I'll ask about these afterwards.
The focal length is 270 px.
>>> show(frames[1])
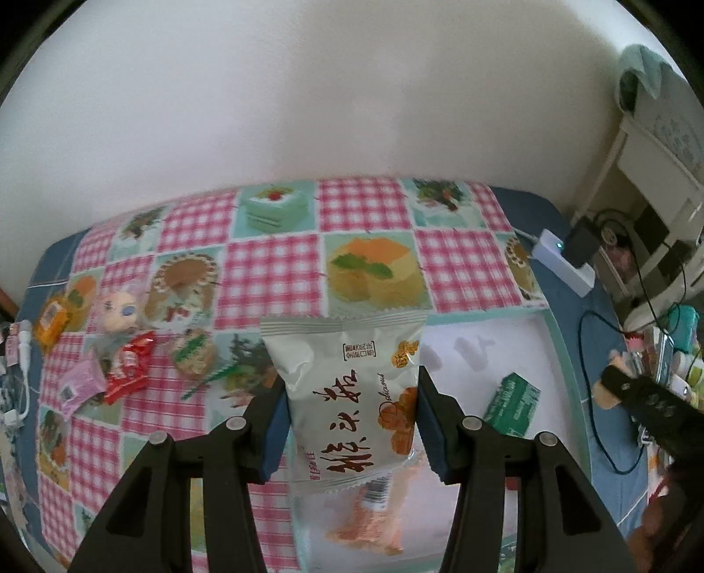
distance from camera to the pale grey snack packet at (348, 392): 9.6cm
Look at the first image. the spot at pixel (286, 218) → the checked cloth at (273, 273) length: 8.4cm
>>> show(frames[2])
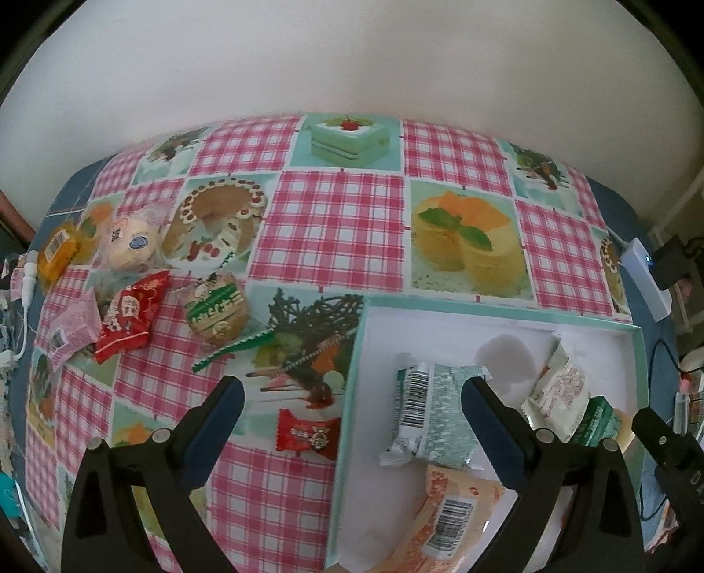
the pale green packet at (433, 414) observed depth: 13.6cm
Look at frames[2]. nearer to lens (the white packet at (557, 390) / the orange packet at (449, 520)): the orange packet
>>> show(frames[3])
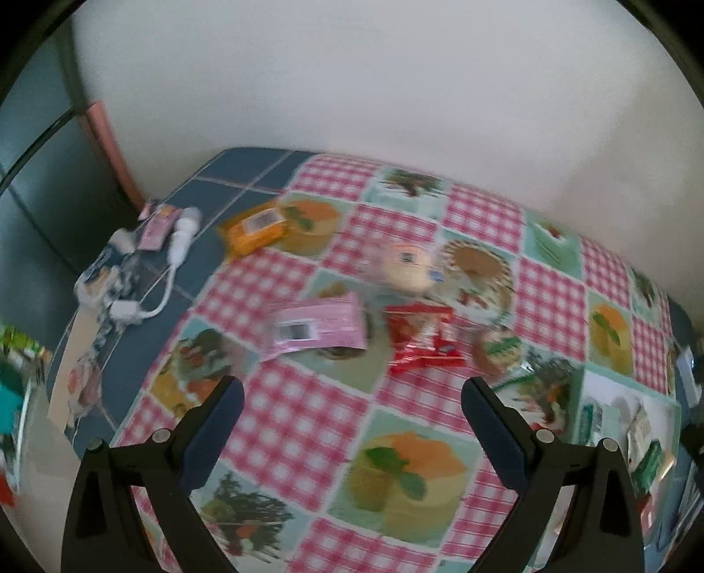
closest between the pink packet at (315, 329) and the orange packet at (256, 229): the pink packet
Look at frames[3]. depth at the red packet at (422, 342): 22.7cm
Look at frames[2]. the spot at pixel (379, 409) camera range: 16.3cm
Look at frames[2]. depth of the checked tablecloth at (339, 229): 21.8cm
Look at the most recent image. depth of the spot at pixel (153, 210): 36.4cm
